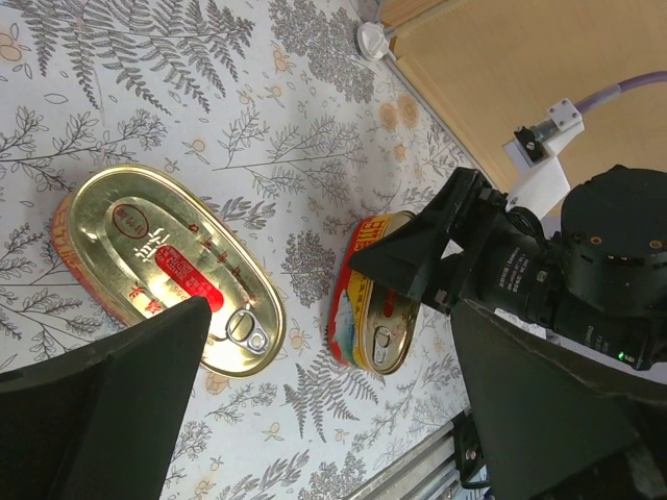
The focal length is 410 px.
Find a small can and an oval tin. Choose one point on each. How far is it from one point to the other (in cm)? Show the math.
Small can: at (371, 318), depth ≈ 33.2 cm
Oval tin: at (136, 236), depth ≈ 20.7 cm
Offset in the image plane ≈ 14.5 cm
Depth offset = 33.2 - 20.7 = 12.5 cm
Straight-line distance = sqrt(offset in the image plane^2 + depth offset^2) = sqrt(14.5^2 + 12.5^2) = 19.1 cm
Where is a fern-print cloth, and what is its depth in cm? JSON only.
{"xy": [251, 99], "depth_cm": 30.7}
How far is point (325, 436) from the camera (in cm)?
34.5
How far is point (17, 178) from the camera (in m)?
0.20
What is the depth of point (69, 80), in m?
0.22
